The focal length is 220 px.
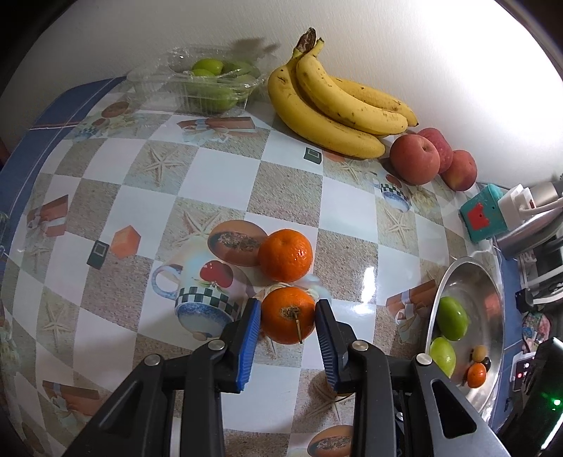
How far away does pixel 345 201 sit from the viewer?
0.216 metres

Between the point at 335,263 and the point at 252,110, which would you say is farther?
the point at 252,110

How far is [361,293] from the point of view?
0.187 metres

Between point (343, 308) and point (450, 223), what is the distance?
0.243 m

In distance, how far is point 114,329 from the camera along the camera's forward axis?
126mm

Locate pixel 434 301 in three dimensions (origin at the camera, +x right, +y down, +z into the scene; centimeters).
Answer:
(14.4, 5.2, 16.8)

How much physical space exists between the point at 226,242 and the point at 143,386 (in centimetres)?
13.4

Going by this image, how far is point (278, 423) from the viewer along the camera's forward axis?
0.132 meters

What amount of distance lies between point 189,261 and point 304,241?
93 mm

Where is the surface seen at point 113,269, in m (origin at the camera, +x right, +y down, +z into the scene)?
(-0.146, 0.019, 0.141)

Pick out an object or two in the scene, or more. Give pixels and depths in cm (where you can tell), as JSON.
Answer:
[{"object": "bowl", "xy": [492, 298]}, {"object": "orange", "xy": [289, 314], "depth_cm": 12.0}]

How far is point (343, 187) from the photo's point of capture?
0.730ft

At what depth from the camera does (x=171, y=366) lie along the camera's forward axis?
0.068 m

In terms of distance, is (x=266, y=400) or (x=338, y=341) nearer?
(x=338, y=341)

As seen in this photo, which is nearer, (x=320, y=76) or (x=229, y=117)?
(x=320, y=76)

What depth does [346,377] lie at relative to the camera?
0.066 meters

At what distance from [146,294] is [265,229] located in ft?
0.380

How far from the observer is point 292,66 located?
193mm
